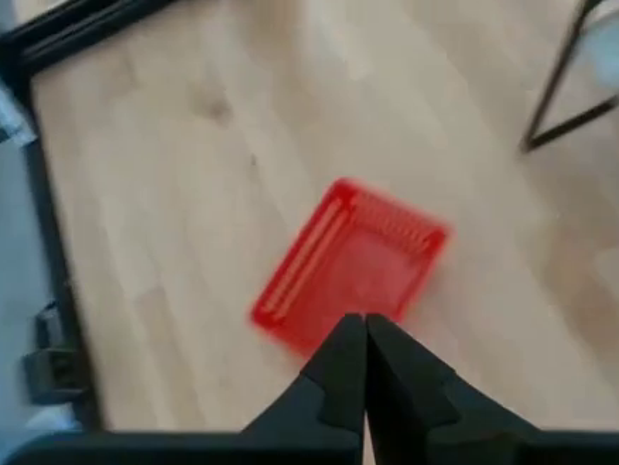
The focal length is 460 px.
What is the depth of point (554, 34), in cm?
49.1
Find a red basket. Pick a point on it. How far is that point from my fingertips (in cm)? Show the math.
Where the fingertips would meet: pixel (365, 329), depth ≈ 10.9 cm
Red basket: pixel (355, 267), depth ≈ 44.9 cm
Forward = object depth - fingertip depth = 44.9 - 10.9 = 34.0 cm
Right of the fingertips ≈ 2.3 cm
Down from the fingertips ≈ -0.3 cm
Straight-line distance = √(forward² + right² + down²) = √(34.0² + 2.3² + (-0.3)²) = 34.1 cm
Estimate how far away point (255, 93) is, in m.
0.545
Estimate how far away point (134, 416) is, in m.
0.448
